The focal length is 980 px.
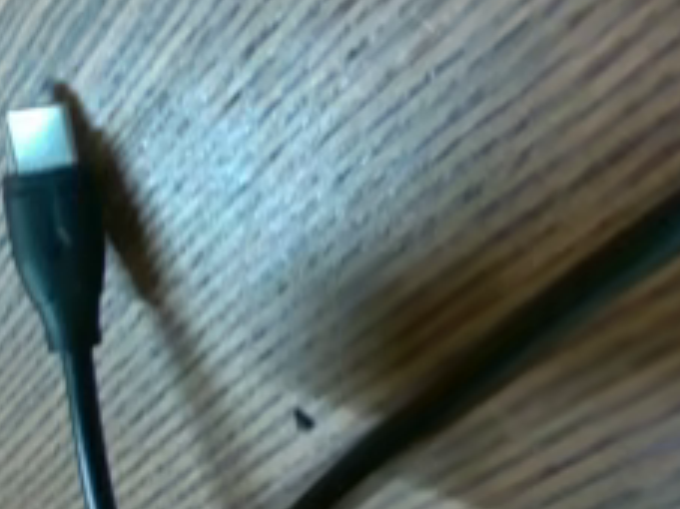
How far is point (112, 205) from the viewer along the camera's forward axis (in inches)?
4.50

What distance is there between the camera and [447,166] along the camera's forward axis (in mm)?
95

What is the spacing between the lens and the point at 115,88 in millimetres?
107

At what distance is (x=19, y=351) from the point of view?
0.436 ft

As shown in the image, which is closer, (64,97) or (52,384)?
(64,97)

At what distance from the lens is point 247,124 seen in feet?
0.335

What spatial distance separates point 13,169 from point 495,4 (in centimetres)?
6.0

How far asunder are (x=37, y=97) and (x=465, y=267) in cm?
5.4

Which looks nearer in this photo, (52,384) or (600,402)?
(600,402)

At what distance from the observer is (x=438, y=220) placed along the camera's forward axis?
3.86 inches

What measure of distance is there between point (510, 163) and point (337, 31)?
0.066 ft

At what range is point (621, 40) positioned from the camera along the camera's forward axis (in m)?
0.084

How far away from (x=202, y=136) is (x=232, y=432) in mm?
38

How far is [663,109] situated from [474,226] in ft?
0.065

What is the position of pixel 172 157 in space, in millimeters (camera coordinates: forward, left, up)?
(108, 19, 11)

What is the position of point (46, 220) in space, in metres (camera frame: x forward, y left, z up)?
(0.107, 0.033, 0.004)

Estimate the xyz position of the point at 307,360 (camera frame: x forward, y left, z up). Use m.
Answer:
(0.112, 0.004, -0.012)

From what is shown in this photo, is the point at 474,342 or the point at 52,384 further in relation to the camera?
the point at 52,384

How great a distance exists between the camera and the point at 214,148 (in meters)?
0.105

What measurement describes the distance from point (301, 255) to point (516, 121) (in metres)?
0.028

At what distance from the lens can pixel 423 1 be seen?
8.9 cm
